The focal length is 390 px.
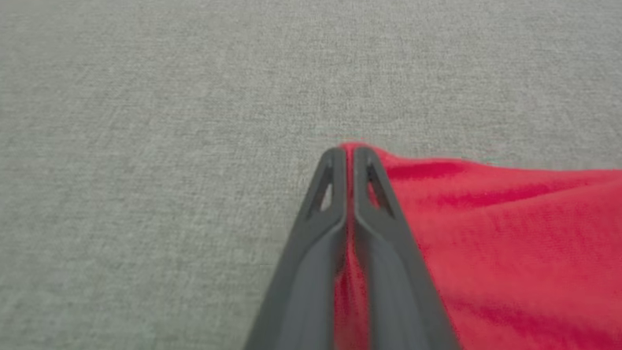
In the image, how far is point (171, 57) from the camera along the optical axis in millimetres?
190

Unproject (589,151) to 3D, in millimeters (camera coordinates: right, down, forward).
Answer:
(101, -8, 129)

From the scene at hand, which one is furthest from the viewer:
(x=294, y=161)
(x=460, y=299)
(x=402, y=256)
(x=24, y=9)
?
(x=24, y=9)

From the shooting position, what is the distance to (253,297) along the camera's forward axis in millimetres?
112

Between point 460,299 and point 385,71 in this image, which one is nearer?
point 460,299

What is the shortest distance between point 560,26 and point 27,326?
248 millimetres

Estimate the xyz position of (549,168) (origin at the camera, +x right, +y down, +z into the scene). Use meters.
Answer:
(0.083, -0.002, 0.126)

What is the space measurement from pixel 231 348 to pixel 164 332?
0.063ft

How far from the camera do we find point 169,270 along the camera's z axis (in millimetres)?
120

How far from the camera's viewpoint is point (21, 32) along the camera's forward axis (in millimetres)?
225

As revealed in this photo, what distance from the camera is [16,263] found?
128mm

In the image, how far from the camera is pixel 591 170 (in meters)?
0.123

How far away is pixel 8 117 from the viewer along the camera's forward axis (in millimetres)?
173

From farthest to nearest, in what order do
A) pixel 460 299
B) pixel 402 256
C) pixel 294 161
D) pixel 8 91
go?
1. pixel 8 91
2. pixel 294 161
3. pixel 460 299
4. pixel 402 256

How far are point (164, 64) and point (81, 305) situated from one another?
0.112m

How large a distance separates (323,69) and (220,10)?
0.087 metres

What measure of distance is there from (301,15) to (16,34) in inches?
6.34

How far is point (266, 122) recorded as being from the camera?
0.153 meters

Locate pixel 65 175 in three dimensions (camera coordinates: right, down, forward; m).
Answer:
(-0.086, 0.000, 0.147)

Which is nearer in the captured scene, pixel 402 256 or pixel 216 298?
pixel 402 256

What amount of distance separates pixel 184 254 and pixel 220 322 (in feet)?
0.079

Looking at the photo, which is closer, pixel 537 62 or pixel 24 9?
pixel 537 62

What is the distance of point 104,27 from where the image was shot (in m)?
0.218
